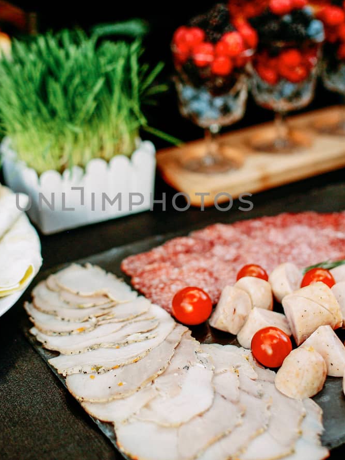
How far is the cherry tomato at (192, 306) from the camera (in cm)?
81.6
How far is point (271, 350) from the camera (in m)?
0.761
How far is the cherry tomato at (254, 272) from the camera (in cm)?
85.0
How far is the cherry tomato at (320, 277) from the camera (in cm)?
82.7
